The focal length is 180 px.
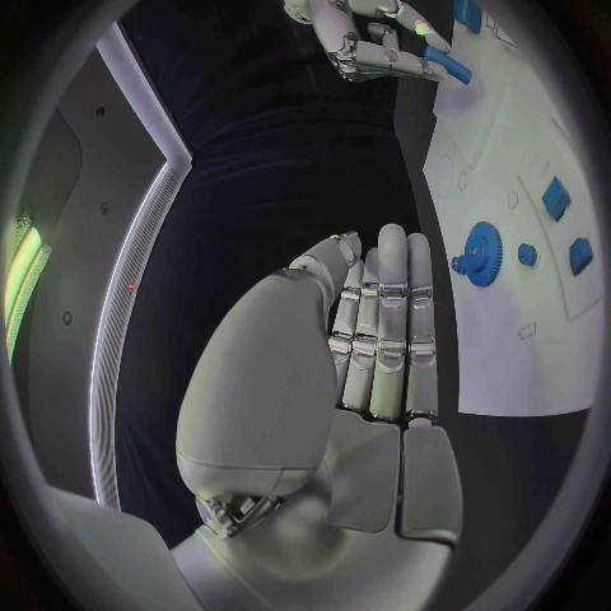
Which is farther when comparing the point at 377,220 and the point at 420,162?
the point at 377,220

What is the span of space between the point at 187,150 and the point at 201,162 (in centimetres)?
47.9

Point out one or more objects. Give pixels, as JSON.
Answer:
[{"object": "blue peg", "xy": [448, 65]}]

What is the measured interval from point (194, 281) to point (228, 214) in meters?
0.407

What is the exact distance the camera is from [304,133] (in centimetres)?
94.5

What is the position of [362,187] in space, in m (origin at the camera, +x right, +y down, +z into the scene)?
(0.273, -0.478, 0.774)

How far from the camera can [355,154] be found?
82.2 cm

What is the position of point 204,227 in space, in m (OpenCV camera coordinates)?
(-0.720, -0.439, 1.032)

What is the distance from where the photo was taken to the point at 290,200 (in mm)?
872

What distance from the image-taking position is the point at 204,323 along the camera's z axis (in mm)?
861

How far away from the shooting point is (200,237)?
102.0 centimetres

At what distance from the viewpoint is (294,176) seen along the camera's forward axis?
0.900 meters

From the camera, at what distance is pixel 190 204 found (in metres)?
1.171

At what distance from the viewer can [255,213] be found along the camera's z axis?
923mm

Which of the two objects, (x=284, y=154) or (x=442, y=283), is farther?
(x=284, y=154)

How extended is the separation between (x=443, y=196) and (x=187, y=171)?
2.205m

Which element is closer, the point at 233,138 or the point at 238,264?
the point at 238,264

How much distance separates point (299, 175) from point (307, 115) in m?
0.451
